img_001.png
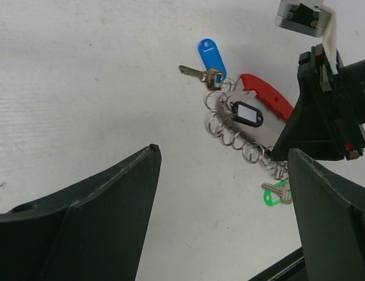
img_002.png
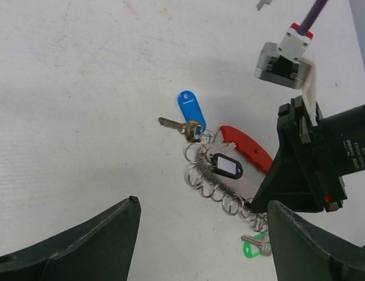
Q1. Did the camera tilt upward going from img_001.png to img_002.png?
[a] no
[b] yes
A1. [b]

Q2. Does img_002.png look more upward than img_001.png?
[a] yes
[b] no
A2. [a]

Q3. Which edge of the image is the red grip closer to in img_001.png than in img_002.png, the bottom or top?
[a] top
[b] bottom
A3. [a]

